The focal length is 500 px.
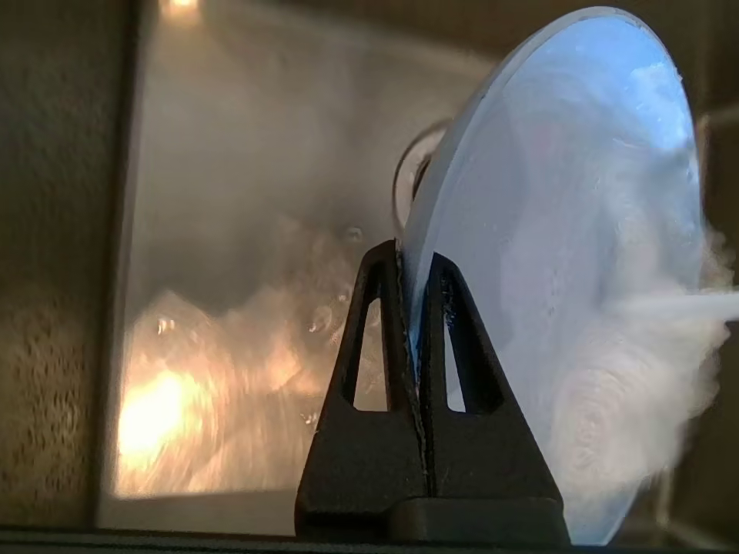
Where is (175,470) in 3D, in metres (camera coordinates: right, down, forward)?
(-0.128, 0.128, 0.319)

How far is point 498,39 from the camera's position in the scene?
0.361 m

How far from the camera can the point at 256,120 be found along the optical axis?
0.329 meters

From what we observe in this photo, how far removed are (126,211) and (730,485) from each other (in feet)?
1.661

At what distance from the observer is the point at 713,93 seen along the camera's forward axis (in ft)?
1.307

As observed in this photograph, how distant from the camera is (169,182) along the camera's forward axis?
12.29 inches

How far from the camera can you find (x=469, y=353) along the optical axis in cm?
11.0

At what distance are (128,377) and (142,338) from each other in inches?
1.05

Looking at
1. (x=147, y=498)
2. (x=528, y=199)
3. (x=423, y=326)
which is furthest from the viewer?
(x=147, y=498)

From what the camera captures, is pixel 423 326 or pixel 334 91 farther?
pixel 334 91

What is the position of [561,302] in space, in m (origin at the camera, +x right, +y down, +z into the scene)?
(0.072, 0.010, 0.187)

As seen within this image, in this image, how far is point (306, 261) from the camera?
34.6 cm

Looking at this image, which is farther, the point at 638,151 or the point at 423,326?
the point at 638,151

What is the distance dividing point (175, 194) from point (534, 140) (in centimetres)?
23.1

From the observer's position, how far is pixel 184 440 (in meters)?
0.321

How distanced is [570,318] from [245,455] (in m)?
0.242

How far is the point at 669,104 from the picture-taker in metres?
0.187

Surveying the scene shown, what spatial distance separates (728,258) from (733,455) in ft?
0.535

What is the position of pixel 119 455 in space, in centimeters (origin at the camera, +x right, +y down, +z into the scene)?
(-16.0, 11.4, 30.8)

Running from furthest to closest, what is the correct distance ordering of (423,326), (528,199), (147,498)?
(147,498)
(528,199)
(423,326)

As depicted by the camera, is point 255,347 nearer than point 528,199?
No

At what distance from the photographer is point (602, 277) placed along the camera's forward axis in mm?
194

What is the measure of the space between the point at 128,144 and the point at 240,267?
0.103 meters
